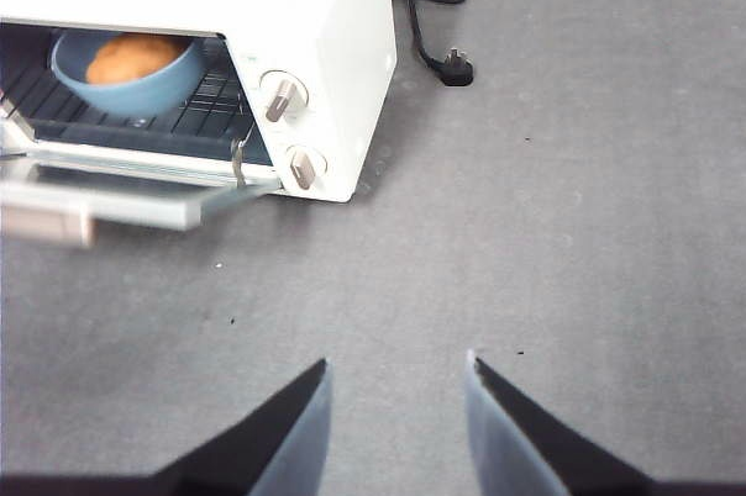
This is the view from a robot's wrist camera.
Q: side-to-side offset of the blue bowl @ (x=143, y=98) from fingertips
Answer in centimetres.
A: 21.3 cm left
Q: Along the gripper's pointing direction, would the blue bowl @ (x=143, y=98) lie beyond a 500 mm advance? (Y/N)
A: N
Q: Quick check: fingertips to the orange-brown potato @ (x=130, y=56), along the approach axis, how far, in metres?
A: 0.367 m
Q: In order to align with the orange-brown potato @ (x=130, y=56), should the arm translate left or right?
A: left
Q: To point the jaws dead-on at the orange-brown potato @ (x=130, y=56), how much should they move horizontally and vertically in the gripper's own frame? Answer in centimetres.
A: 22.1 cm left, 6.5 cm up
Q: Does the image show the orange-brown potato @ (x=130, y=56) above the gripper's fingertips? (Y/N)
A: Y
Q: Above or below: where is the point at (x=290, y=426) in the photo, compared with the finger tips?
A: below
